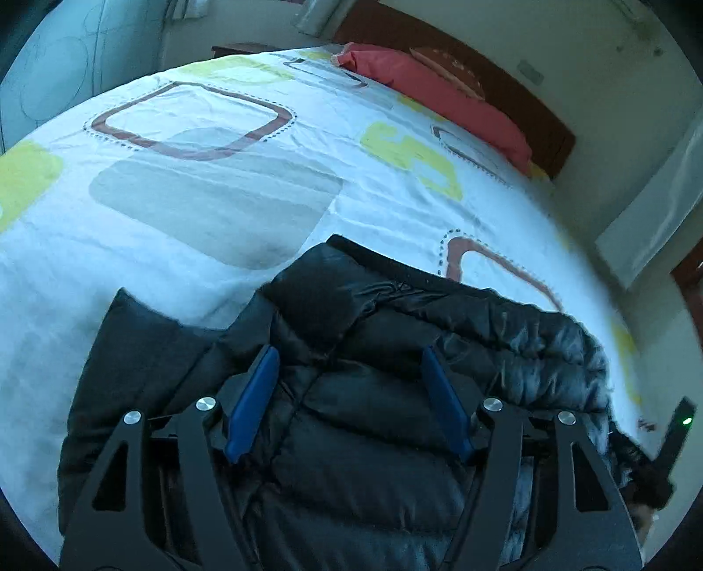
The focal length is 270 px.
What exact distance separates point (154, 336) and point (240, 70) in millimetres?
543

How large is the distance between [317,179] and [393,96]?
630mm

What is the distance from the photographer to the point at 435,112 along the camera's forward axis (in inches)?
29.19

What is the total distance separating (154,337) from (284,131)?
0.257 m

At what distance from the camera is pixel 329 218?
20.4 centimetres

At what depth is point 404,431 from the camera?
0.105 metres

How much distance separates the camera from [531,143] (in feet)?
3.578

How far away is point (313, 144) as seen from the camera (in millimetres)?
268

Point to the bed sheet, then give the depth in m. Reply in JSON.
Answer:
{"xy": [211, 211], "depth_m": 0.164}

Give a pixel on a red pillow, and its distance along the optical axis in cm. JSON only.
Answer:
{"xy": [439, 96], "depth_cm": 75.7}

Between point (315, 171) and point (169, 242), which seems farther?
point (315, 171)

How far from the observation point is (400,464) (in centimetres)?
9.5

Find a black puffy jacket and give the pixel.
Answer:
[483, 316]

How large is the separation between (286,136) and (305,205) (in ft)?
0.398

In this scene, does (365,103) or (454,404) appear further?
(365,103)

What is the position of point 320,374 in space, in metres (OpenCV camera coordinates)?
(-0.014, 0.042, 0.122)

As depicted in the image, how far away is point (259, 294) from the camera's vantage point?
0.134 m

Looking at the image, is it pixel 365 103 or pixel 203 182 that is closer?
pixel 203 182

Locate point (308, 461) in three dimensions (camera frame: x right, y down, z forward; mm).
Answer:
(-17, 70, 91)

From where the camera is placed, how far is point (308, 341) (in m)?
0.126

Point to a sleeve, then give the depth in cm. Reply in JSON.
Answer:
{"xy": [131, 343], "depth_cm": 9.5}
